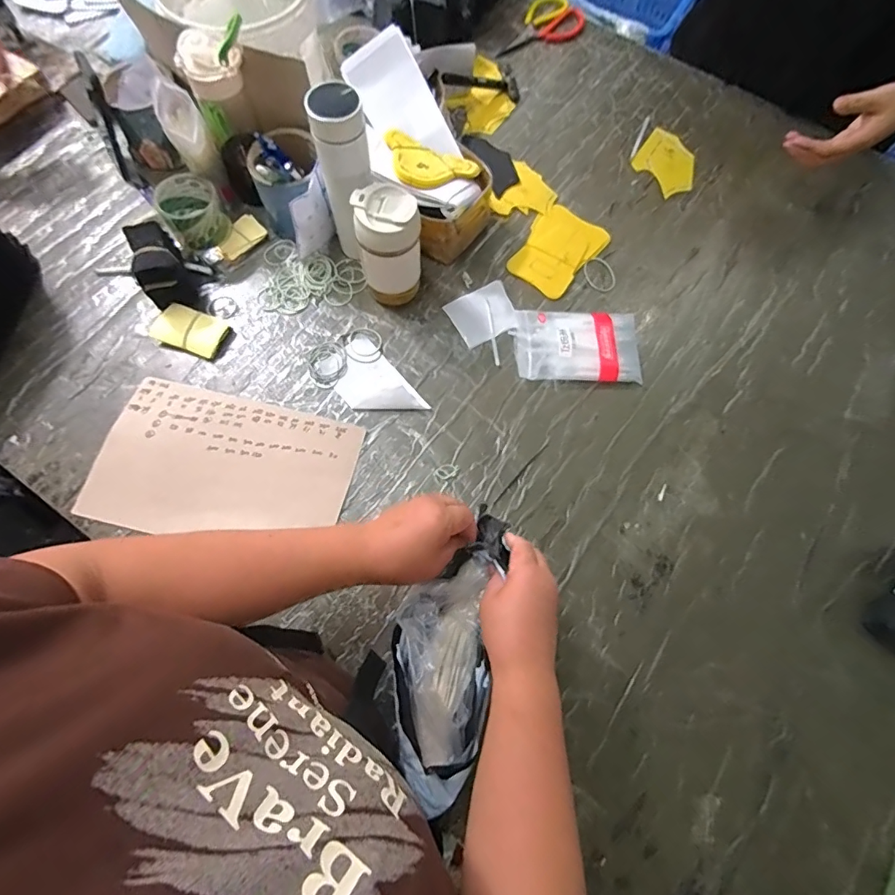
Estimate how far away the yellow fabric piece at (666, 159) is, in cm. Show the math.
Edge pixels: (643, 141), (692, 187)
Physical size: about 11.5 cm
Size in the image = sqrt((692 - 643)^2 + (187 - 141)^2) = 67 px
Focal length: about 480 px
Distance = focal length * physical size / size in the image = 480 * 11.5 / 67 = 82.4 cm
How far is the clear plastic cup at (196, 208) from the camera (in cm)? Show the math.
Edge pixels: (172, 175), (208, 249)
Physical size: about 12.2 cm
Size in the image = sqrt((208 - 172)^2 + (249 - 175)^2) = 82 px
Distance = focal length * physical size / size in the image = 480 * 12.2 / 82 = 71.4 cm
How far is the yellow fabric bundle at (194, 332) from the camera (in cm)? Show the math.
Edge pixels: (155, 318), (223, 342)
Physical size: about 10.4 cm
Size in the image = sqrt((223 - 155)^2 + (342 - 318)^2) = 72 px
Distance = focal length * physical size / size in the image = 480 * 10.4 / 72 = 69.3 cm
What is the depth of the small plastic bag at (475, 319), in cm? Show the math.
Edge pixels: (455, 329), (511, 301)
Physical size: about 9.3 cm
Size in the image = sqrt((511 - 455)^2 + (329 - 301)^2) = 63 px
Distance = focal length * physical size / size in the image = 480 * 9.3 / 63 = 70.9 cm
